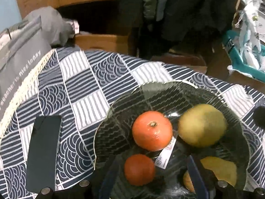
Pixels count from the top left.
The breadth of the large orange fruit at x=152, y=130 is about 6.1 cm.
The breadth of the smaller orange fruit at x=139, y=169 is about 4.4 cm.
The smaller orange fruit at x=139, y=169 has a depth from the camera of 17.9 cm.
The nearer to the camera, of the large orange fruit at x=152, y=130 and the paper tag at x=165, y=155, is the large orange fruit.
